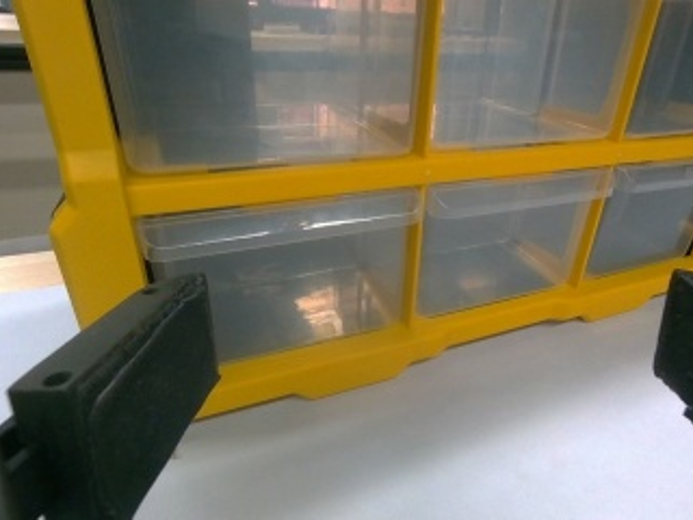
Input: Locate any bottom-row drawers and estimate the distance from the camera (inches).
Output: column 280, row 269, 8.5 inches
